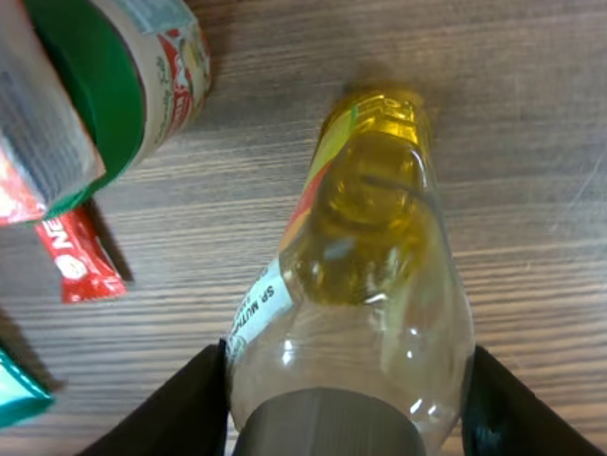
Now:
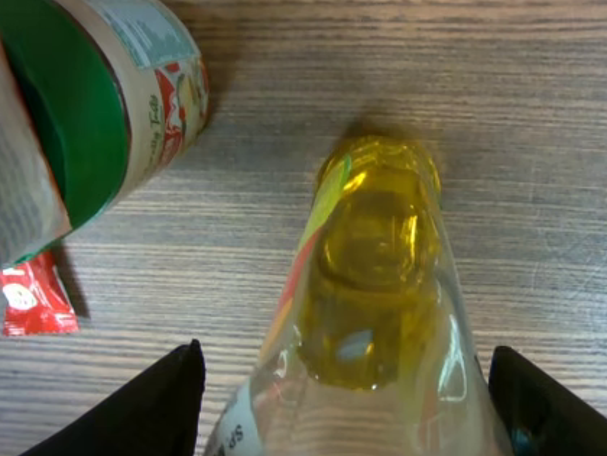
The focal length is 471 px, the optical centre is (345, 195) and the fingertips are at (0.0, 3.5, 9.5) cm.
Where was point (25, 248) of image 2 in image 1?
[72, 184]
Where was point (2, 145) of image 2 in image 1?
[41, 98]
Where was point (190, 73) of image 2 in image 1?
[190, 38]
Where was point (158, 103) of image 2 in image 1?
[164, 64]
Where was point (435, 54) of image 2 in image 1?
out of view
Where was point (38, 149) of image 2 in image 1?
[70, 102]
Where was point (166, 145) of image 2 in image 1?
[177, 103]
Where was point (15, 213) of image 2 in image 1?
[60, 154]
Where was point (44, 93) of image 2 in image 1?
[67, 55]
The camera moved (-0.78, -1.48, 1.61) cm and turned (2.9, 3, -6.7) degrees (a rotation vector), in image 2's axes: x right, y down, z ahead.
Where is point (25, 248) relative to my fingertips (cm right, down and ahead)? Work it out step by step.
Same point in image 1: (72, 184)
Lens distortion: small
With the camera's turn undone = (72, 184) rotated by (-2.9, -3, 6.7) degrees = (40, 174)
Disparity in y = 174 - 248 = -74 px
Pixels from centre = 174 - 195 = -21 px
Depth = (focal length * move down - pixels from centre * move ahead) / disparity = (471 * (-1.48) - (-21) * 1.61) / (-74) = (-697.08 - (-33.81)) / (-74) = -663.27 / (-74) = 9.0 cm
Right of the camera = (x - centre x) * depth / focal length = (25 - 345) * 9.0 / 471 = -6.1 cm
Down from the camera = (y - centre y) * depth / focal length = (248 - 195) * 9.0 / 471 = 1.0 cm
From the fingertips = (right, down, depth) - fingertips = (-6.1, 1.0, 9.0) - (0.0, 3.5, 9.5) = (-6.1, -2.5, -0.5) cm
If I closed now, would that point be between the fingertips? no
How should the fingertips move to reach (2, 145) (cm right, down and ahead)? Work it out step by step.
Same point in image 1: (41, 98)
Lens distortion: small
With the camera's turn undone = (41, 98) rotated by (-2.9, -3, 6.7) degrees = (21, 83)
Disparity in y = 83 - 145 = -62 px
Pixels from centre = 83 - 195 = -112 px
Depth = (focal length * move down - pixels from centre * move ahead) / disparity = (471 * (-1.48) - (-112) * 1.61) / (-62) = (-697.08 - (-180.32)) / (-62) = -516.76 / (-62) = 8.3 cm
Right of the camera = (x - centre x) * depth / focal length = (2 - 345) * 8.3 / 471 = -6.0 cm
Down from the camera = (y - centre y) * depth / focal length = (145 - 195) * 8.3 / 471 = -0.9 cm
From the fingertips = (right, down, depth) - fingertips = (-6.0, -0.9, 8.3) - (0.0, 3.5, 9.5) = (-6.0, -4.4, -1.2) cm
If I closed now, would that point be between the fingertips? no
